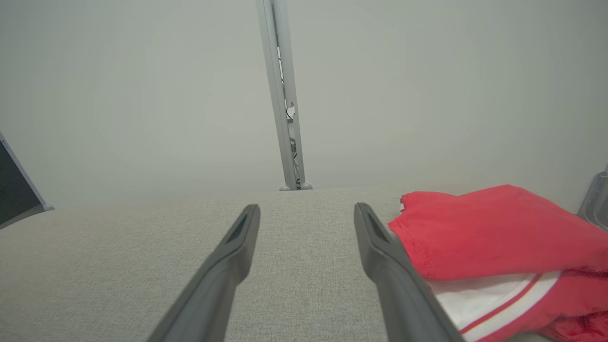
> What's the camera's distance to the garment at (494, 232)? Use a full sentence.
The garment at (494, 232) has a depth from the camera of 21.7 centimeters.
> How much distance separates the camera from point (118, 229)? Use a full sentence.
Point (118, 229) appears at a camera distance of 40.8 centimeters.
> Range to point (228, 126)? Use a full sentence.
From the viewpoint of this photo, point (228, 126) is 72.6 centimeters away.
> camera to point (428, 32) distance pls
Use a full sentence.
The distance between the lens and point (428, 32) is 58.6 centimeters.
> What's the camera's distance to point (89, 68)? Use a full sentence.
The camera sees point (89, 68) at a depth of 67.1 centimeters.
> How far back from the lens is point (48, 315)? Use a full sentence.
The camera depth at point (48, 315) is 25.2 centimeters.
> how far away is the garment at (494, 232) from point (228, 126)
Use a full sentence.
In the real scene, point (228, 126) and the garment at (494, 232) are separated by 69.9 centimeters, point to point.
